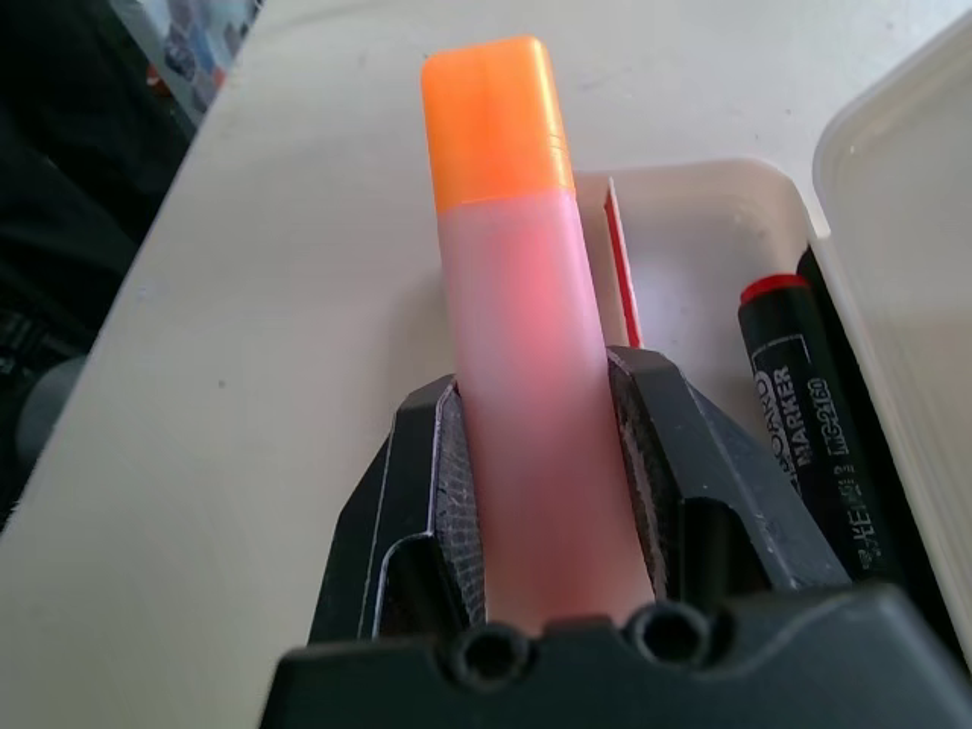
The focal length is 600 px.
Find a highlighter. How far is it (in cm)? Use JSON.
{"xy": [562, 547], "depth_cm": 8.9}
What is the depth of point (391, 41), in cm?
22.9
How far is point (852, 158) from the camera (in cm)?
14.8
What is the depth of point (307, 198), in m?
0.19
